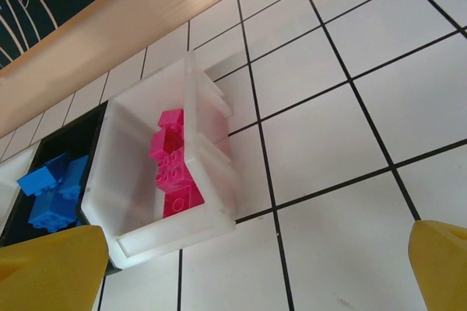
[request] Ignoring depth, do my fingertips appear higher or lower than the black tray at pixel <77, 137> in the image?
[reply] lower
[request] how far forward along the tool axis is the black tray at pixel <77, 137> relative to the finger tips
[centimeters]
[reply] about 26.5 cm
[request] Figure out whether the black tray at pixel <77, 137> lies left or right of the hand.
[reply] left
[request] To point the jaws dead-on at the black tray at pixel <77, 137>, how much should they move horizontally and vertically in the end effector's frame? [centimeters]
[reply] left 21.6 cm, down 10.7 cm
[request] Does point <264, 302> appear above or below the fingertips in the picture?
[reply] below
